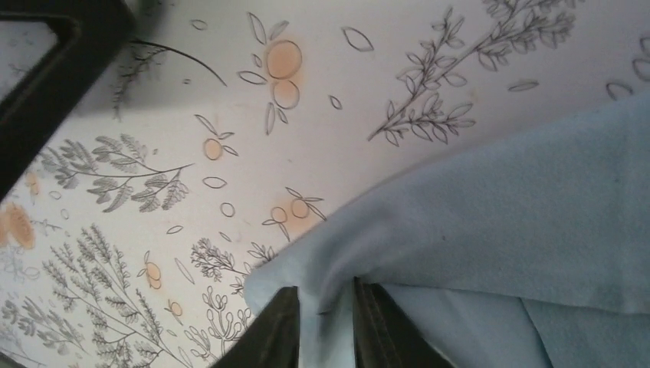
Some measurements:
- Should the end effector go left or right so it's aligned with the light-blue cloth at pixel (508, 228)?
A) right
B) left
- A)
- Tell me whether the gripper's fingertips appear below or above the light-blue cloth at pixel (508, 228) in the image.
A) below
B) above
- A)
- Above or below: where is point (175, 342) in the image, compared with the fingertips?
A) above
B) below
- B)
